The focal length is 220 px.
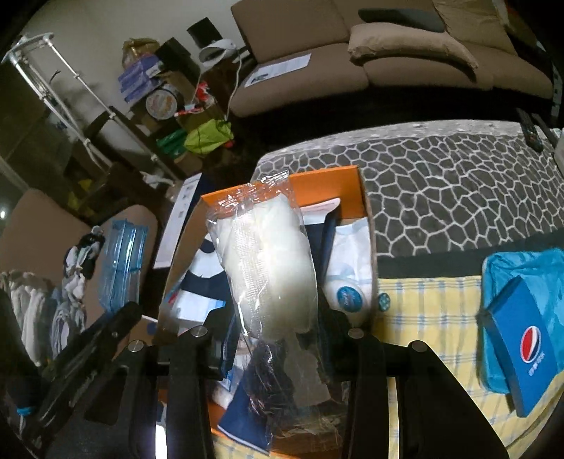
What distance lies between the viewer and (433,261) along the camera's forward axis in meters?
0.22

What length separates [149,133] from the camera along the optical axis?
1.30 meters

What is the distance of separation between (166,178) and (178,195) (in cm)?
31.3

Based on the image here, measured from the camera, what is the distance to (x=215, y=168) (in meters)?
1.28

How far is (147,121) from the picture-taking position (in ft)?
3.97

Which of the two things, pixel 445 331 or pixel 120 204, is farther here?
pixel 120 204

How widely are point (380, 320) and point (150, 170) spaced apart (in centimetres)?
139.3

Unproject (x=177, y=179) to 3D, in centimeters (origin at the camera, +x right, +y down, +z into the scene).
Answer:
(-54.4, -30.0, 107.7)

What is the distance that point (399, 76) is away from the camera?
1.799 feet

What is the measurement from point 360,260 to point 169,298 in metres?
0.22

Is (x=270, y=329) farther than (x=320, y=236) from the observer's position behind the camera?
No

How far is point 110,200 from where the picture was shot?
70.7 centimetres

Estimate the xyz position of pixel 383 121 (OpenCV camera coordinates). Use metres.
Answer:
(0.458, -0.486, 0.763)

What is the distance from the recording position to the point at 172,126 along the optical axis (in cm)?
123.8

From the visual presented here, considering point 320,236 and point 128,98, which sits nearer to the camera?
point 320,236

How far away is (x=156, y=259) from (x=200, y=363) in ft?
2.41

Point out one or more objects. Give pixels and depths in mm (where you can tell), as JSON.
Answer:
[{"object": "blue Pepsi box", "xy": [525, 350]}, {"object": "yellow checked cloth", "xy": [430, 311], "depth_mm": 193}]

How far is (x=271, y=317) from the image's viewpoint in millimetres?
109
